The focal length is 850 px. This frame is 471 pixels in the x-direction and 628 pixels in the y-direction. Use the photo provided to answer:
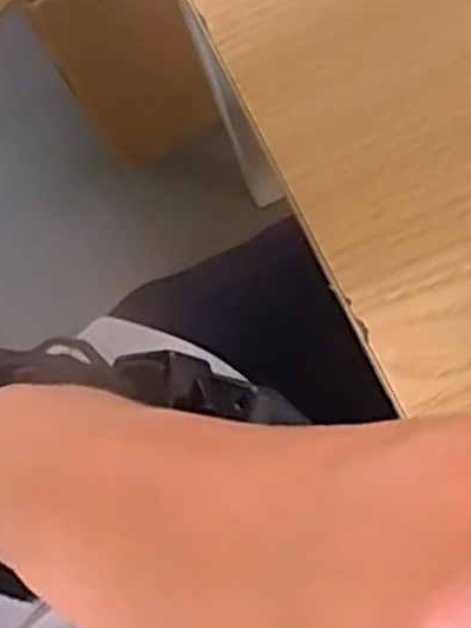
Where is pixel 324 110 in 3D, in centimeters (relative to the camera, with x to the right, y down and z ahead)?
(3.0, -6.8, 27.6)

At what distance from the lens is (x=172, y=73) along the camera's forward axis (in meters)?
0.736

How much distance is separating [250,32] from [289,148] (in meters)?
0.044

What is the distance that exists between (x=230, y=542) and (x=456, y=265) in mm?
151

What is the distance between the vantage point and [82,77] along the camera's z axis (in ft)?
2.364

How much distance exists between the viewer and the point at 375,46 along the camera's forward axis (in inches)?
10.94

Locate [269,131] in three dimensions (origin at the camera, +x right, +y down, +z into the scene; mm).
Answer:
(12, -61, 278)

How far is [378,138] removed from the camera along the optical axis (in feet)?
0.897

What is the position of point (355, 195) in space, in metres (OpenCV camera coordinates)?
(0.040, -0.039, 0.272)

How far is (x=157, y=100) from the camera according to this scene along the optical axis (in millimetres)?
761

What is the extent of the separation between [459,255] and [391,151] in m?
0.041

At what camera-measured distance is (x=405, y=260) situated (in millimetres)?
267

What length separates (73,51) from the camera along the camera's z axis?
2.330ft

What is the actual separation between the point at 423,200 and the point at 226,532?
158 millimetres

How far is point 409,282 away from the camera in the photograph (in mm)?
266

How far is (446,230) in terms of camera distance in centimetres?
26.7

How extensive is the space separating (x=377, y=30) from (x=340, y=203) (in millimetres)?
63
